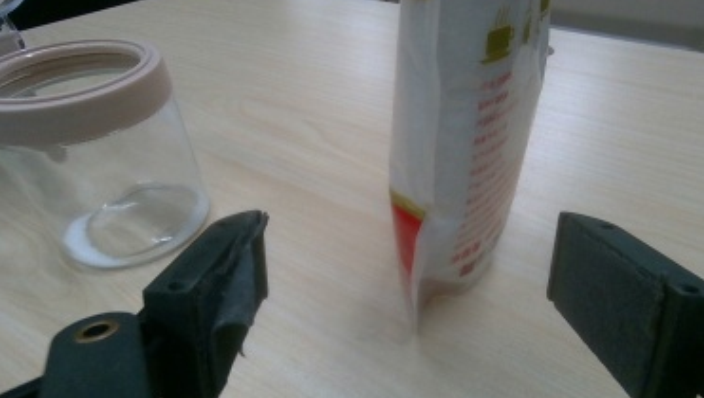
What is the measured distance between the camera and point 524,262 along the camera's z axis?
0.211 m

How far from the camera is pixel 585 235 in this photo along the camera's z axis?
83mm

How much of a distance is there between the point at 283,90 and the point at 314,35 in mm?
147

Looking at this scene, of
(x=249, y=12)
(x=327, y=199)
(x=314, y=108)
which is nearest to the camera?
(x=327, y=199)

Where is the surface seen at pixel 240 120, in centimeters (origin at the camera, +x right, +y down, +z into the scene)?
(-9.0, -6.4, 33.9)

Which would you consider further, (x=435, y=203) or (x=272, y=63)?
(x=272, y=63)

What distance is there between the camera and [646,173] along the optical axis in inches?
10.47

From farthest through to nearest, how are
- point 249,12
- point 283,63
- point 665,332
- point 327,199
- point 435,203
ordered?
point 249,12 > point 283,63 > point 327,199 > point 435,203 > point 665,332

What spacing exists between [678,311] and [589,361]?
12.7 cm

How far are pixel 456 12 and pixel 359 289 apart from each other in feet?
0.451

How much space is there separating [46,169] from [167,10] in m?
0.491

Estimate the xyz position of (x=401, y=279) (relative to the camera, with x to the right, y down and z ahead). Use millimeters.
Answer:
(25, 41, 206)

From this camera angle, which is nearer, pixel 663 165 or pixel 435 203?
pixel 435 203

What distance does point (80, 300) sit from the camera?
0.205 meters

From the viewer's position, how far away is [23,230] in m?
0.249

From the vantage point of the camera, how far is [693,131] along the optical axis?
0.996 feet

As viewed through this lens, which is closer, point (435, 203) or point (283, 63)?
point (435, 203)

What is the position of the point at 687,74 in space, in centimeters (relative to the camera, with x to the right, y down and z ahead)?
(32.1, -11.9, 38.0)

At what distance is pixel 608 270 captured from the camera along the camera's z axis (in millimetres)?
77

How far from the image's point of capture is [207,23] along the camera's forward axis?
0.534 metres

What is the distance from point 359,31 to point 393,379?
1.398 feet

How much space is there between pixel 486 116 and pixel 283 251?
13.9 centimetres

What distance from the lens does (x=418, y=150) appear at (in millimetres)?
133
